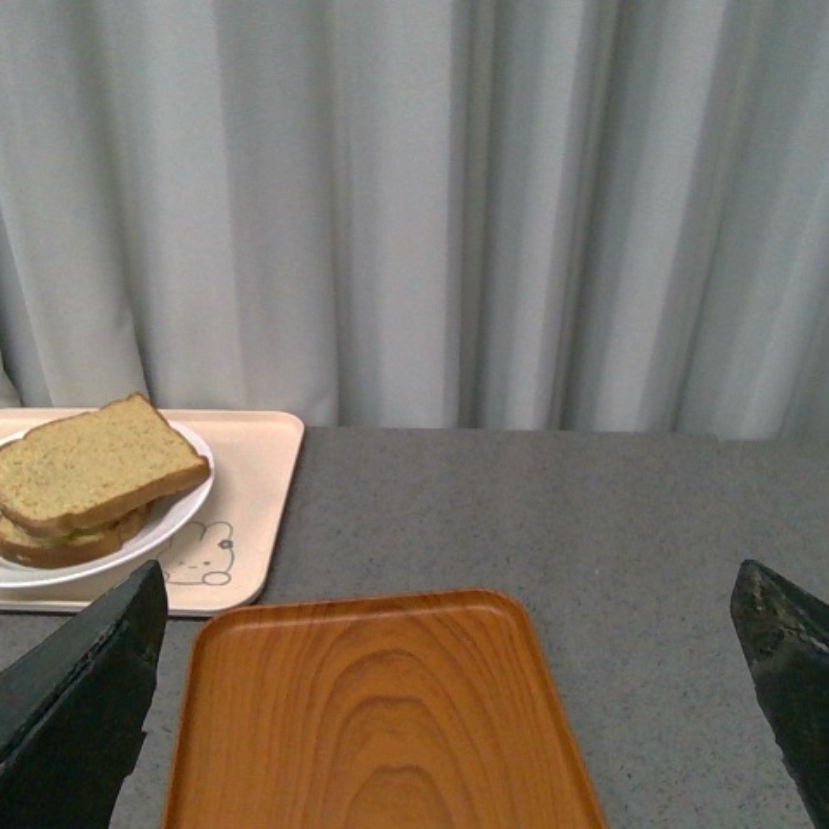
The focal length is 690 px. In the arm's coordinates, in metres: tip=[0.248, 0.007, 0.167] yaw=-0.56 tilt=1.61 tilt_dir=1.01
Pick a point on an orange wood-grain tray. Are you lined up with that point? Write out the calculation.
Orange wood-grain tray: at (384, 712)
Spot straight below the gripper: below the picture
Error right in the picture ≈ -0.012 m
Error up in the picture ≈ 0.198 m
Picture right, in the arm's axes = (cos(yaw), sin(yaw)) = (cos(-0.56), sin(-0.56)) = (0.847, -0.531)
Picture up, in the arm's axes = (-sin(yaw), cos(yaw)) = (0.531, 0.847)
Move = error right * picture right + error up * picture up = -0.012 * (0.847, -0.531) + 0.198 * (0.531, 0.847) = (0.095, 0.174) m
Goal = tip + move = (0.248, 0.007) + (0.095, 0.174) = (0.343, 0.181) m
Length of the move = sqrt(0.095^2 + 0.174^2) = 0.198 m
Lined up (within 0.02 m)? 0.198 >= 0.02, so no
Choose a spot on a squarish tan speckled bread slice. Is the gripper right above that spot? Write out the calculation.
Squarish tan speckled bread slice: at (80, 470)
Spot straight below the gripper: below the picture
Error right in the picture ≈ -0.226 m
Error up in the picture ≈ 0.340 m
Picture right, in the arm's axes = (cos(yaw), sin(yaw)) = (cos(-0.56), sin(-0.56)) = (0.847, -0.531)
Picture up, in the arm's axes = (-sin(yaw), cos(yaw)) = (0.531, 0.847)
Move = error right * picture right + error up * picture up = -0.226 * (0.847, -0.531) + 0.340 * (0.531, 0.847) = (-0.011, 0.408) m
Goal = tip + move = (0.248, 0.007) + (-0.011, 0.408) = (0.237, 0.415) m
Length of the move = sqrt((-0.011)^2 + 0.408^2) = 0.408 m
Lined up (within 0.02 m)? 0.408 >= 0.02, so no
